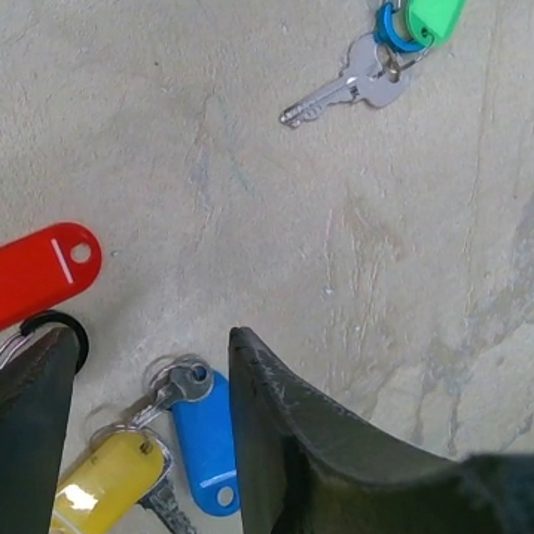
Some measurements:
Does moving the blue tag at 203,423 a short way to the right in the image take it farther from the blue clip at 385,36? no
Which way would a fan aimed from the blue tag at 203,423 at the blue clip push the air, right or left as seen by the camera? right
